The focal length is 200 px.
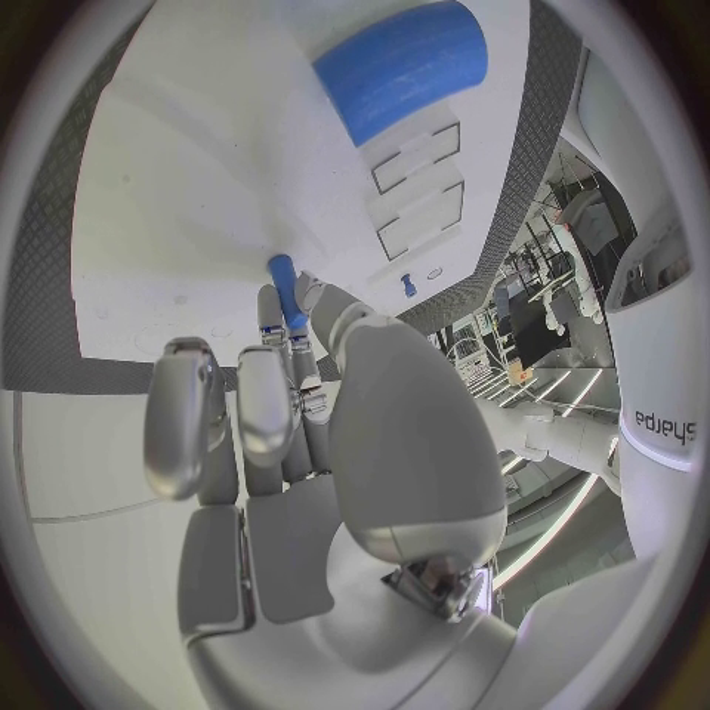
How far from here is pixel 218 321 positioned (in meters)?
0.163

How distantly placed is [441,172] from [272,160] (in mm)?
96

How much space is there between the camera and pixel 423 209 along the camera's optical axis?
4.65 inches

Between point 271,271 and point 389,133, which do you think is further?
point 271,271

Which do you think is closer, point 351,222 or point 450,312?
point 351,222

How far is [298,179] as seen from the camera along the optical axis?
0.298ft

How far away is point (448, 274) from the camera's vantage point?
263 mm

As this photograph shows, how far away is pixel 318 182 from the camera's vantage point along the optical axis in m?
0.097

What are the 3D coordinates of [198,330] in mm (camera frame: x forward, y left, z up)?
(158, 142, 18)

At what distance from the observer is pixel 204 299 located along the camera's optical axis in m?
0.133

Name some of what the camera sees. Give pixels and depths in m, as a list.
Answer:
- peg (283, 290): 0.127 m

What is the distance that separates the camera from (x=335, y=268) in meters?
0.170

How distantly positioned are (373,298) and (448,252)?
103mm

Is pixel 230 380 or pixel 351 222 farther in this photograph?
pixel 230 380

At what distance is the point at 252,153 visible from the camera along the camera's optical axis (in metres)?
0.069

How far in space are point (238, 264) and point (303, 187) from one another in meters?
0.064

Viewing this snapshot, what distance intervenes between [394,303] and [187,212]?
0.263 m

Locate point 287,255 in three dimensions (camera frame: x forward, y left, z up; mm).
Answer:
(136, 45, 58)
